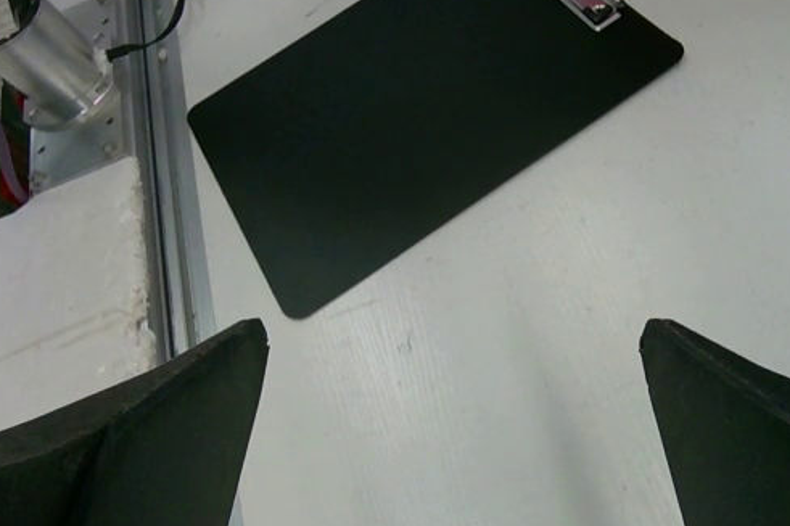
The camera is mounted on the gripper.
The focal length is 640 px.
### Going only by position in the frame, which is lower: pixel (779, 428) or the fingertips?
Pixel (779, 428).

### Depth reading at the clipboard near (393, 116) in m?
0.442 m.

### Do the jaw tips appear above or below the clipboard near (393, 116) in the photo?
Below.

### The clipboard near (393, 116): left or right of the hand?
Left.

